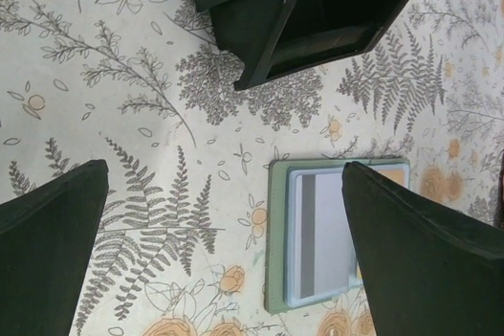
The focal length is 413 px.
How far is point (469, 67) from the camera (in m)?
0.44
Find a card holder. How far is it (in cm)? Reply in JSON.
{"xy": [278, 237], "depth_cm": 28.2}
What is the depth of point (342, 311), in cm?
32.4
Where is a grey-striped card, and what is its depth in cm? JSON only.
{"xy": [326, 237], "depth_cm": 29.7}
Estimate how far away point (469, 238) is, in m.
0.08
